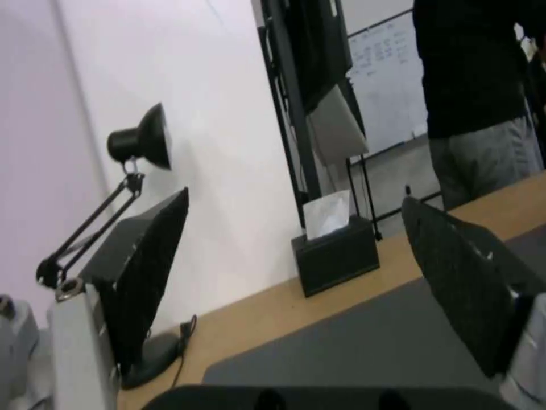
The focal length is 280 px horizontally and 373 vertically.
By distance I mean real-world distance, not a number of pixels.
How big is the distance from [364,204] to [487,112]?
1.867m

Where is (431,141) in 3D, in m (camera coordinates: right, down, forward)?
(0.731, -0.224, 1.260)

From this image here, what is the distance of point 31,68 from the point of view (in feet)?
2.507

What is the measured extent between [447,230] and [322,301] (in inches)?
22.05

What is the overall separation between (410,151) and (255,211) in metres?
2.587

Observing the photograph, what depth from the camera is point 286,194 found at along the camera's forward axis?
82.1 cm

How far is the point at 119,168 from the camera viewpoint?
31.44 inches

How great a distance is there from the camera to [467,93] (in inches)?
41.21

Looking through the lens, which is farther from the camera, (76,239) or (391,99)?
(391,99)

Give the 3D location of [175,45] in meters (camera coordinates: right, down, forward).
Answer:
(-0.275, -0.343, 0.782)

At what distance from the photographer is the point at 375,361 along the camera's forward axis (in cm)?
41.6

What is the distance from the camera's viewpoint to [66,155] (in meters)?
0.784

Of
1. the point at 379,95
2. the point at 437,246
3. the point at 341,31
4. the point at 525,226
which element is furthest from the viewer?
the point at 379,95

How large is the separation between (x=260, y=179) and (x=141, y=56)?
427mm

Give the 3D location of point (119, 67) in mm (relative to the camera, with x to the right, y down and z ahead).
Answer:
(-435, -297, 781)

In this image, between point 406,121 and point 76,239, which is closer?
point 76,239

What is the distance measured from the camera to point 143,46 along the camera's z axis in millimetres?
780

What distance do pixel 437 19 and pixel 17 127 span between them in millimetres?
1454

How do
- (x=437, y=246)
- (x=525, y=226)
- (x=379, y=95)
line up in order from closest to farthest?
(x=437, y=246) < (x=525, y=226) < (x=379, y=95)

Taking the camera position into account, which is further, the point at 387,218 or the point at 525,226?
the point at 387,218

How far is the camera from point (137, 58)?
30.76 inches

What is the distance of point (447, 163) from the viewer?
1195 millimetres

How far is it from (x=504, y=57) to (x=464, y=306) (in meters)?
1.264
